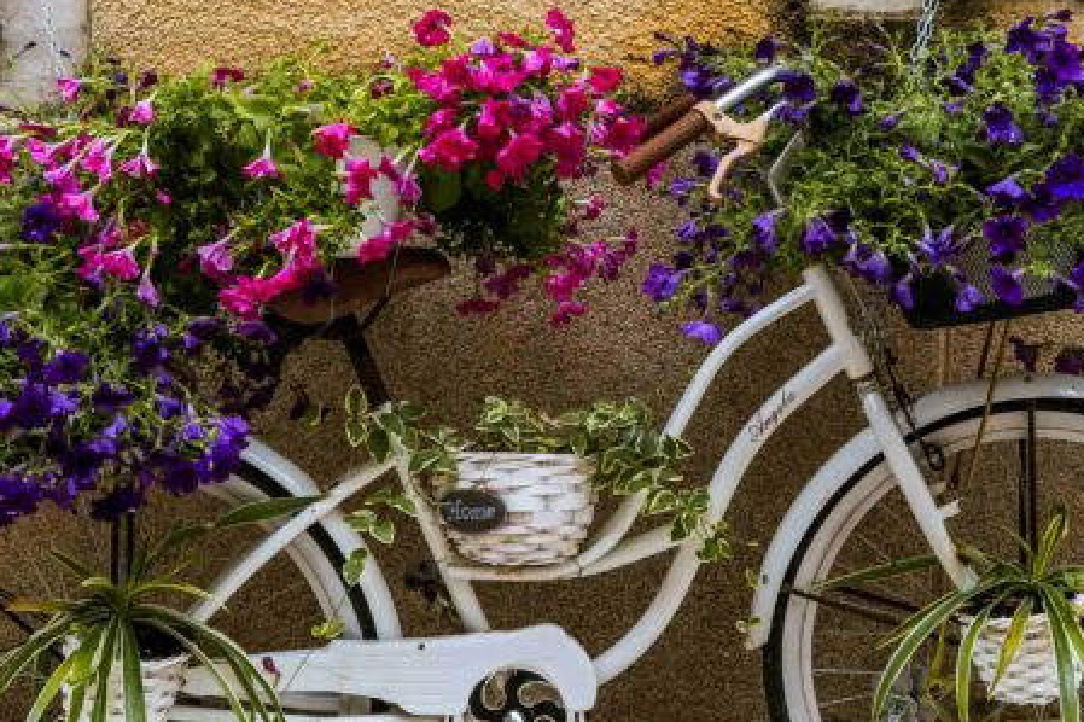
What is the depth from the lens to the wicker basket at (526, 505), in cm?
333.6
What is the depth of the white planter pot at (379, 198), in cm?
320.7
